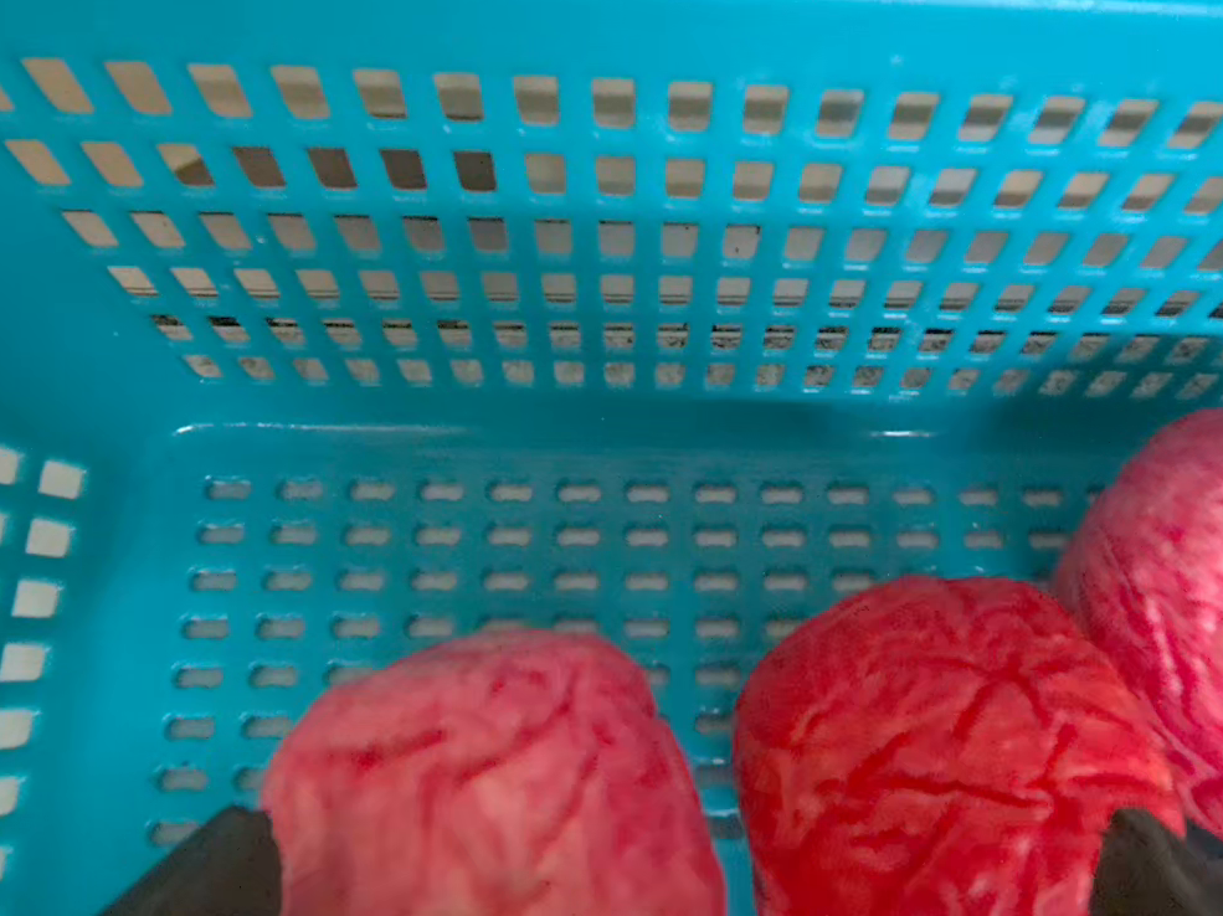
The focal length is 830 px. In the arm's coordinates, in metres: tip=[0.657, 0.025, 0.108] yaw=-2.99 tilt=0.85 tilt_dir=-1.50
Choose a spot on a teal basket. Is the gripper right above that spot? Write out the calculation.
Teal basket: at (173, 292)
Going straight down, the gripper lands at: (680, 836)
Error right in the picture ~ -0.091 m
Error up in the picture ~ 0.081 m
Picture right, in the arm's axes = (cos(yaw), sin(yaw)) = (cos(-2.99), sin(-2.99)) = (-0.989, -0.151)
Picture up, in the arm's axes = (-sin(yaw), cos(yaw)) = (0.151, -0.989)
Move = error right * picture right + error up * picture up = -0.091 * (-0.989, -0.151) + 0.081 * (0.151, -0.989) = (0.102, -0.066) m
New position = tip + move = (0.657, 0.025) + (0.102, -0.066) = (0.759, -0.041) m
Distance to move = sqrt(0.102**2 + (-0.066)**2) = 0.121 m
Lined up (within 0.02 m)? 0.121 >= 0.02, so no
